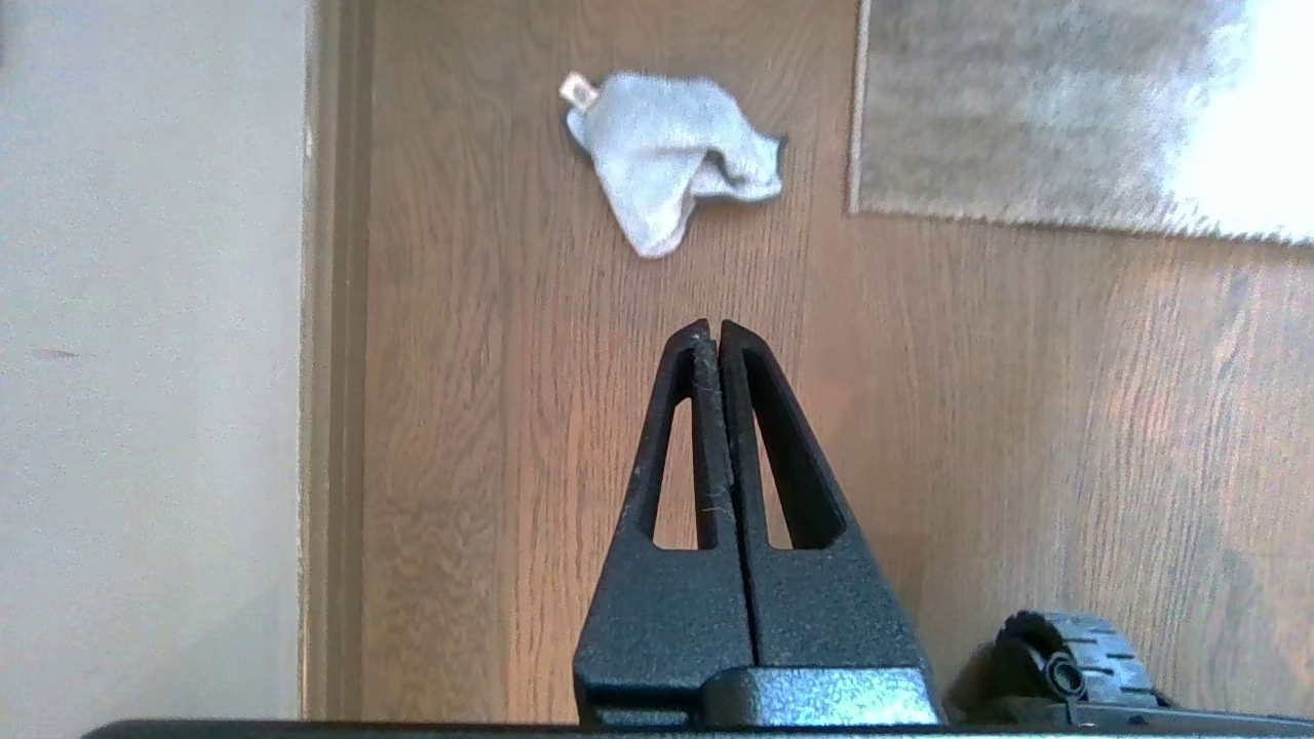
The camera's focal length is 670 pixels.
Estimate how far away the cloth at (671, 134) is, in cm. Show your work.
Actual span ≈ 12.0 cm
Endpoints: (596, 175), (735, 100)
Span in pixels = √((735 − 596)² + (175 − 100)²) = 158 px
Depth = focal length × actual span ÷ span in pixels = 670 × 12.0 ÷ 158 = 50.9 cm
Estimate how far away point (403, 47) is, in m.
0.544
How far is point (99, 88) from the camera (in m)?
0.301
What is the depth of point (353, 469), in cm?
56.2
